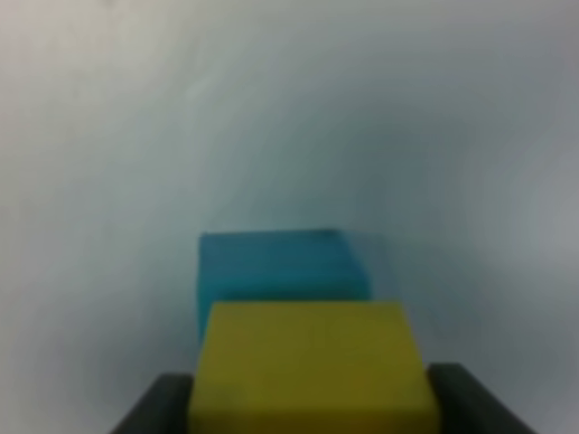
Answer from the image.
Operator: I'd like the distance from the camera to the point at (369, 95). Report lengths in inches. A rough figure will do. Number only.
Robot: 7
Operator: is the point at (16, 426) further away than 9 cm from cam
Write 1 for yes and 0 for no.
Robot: 1
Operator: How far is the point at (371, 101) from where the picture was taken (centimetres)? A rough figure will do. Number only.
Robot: 19
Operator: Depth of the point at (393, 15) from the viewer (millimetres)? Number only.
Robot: 182
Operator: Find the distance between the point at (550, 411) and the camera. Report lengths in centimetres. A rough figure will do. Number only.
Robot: 21
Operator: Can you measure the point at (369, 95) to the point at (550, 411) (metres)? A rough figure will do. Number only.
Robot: 0.11
